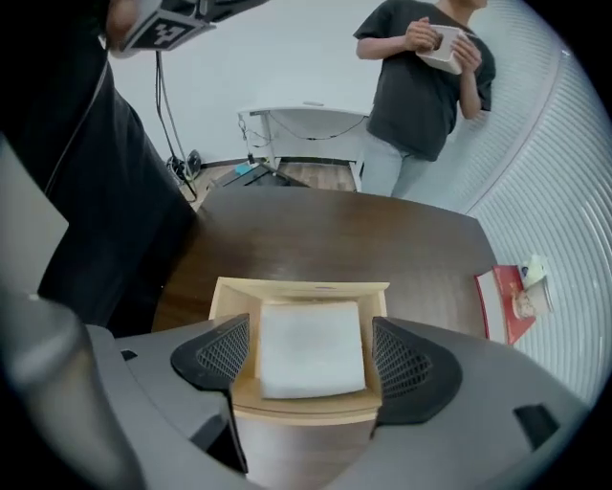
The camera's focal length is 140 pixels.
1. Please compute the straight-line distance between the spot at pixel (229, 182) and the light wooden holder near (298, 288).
142.9 centimeters
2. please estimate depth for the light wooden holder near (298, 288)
12.5 centimeters
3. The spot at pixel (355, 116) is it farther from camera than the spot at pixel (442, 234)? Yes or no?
yes
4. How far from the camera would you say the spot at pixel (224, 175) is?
124.1 centimeters
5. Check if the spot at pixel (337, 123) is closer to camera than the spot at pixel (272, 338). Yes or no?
no
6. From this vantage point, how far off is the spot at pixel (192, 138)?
129.6 centimeters
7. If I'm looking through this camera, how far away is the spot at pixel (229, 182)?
118.1 centimeters
